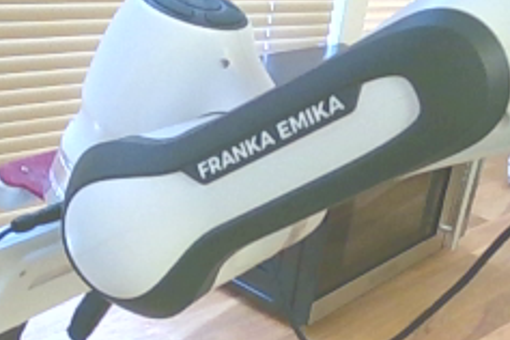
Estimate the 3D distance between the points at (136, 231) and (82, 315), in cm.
32.4
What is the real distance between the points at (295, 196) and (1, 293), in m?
0.257
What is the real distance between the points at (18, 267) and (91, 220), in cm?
13.7
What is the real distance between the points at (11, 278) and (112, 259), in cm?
14.7
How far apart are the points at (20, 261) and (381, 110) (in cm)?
28.8
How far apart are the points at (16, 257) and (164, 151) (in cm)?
18.0
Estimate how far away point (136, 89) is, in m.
0.513
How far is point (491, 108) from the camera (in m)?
0.361
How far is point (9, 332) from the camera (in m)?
0.623
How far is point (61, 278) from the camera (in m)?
0.608
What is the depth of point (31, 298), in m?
0.594
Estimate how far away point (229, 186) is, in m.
0.408
